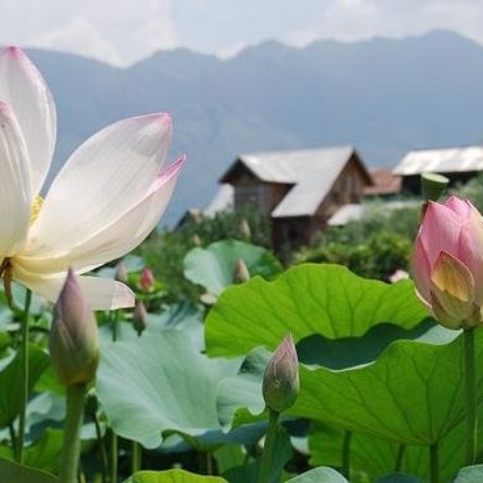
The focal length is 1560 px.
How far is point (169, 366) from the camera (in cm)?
223.7
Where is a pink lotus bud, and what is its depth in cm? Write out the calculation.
Location: (460, 265)
Endpoints: (441, 204), (478, 324)
Apparent span = √((478 - 441)² + (324 - 204)²) = 126 px
Actual span ≈ 12.9 cm
Distance = focal length · actual span / apparent span = 1560 · 12.9 / 126 = 159.7 cm
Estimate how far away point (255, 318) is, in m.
2.181
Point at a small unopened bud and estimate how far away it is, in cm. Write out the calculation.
Location: (74, 335)
Endpoints: (71, 271), (76, 383)
Apparent span = √((76 - 71)² + (383 - 271)²) = 112 px
Actual span ≈ 8.8 cm
Distance = focal length · actual span / apparent span = 1560 · 8.8 / 112 = 122.6 cm
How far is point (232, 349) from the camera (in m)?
2.270
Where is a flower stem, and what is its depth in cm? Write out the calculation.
Location: (25, 378)
Endpoints: (21, 463), (28, 289)
Apparent span = √((28 - 21)² + (463 - 289)²) = 174 px
Actual span ≈ 21.8 cm
Distance = focal length · actual span / apparent span = 1560 · 21.8 / 174 = 195.4 cm
